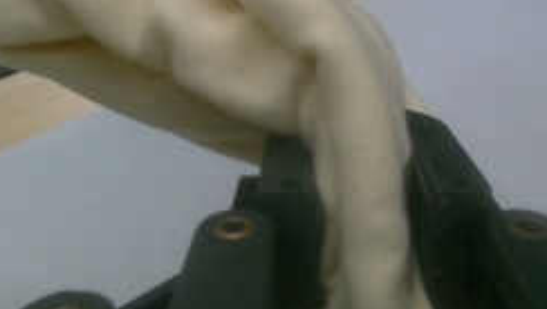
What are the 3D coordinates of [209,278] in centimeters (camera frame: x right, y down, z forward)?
(-0.8, 1.6, 6.3)

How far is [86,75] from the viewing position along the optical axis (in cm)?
10.3

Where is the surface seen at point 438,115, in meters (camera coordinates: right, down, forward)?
(0.124, -0.030, 0.358)

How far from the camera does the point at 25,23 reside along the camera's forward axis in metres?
0.09

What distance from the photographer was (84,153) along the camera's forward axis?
0.33 metres

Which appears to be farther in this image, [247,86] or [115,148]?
[115,148]

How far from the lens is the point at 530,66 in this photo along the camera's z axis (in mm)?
398

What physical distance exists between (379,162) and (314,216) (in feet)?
0.05

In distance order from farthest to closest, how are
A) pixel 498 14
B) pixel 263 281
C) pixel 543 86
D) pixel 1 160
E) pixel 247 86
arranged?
pixel 498 14
pixel 543 86
pixel 1 160
pixel 247 86
pixel 263 281

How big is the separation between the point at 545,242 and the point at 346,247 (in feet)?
0.10

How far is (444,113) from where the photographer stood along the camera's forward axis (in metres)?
0.36

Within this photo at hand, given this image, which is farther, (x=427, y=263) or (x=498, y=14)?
(x=498, y=14)

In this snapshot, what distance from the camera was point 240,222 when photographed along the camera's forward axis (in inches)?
2.95

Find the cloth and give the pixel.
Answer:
[200,21]

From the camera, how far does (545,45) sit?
0.42 metres

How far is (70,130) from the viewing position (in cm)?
34.4

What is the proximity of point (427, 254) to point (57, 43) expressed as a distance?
0.08 meters
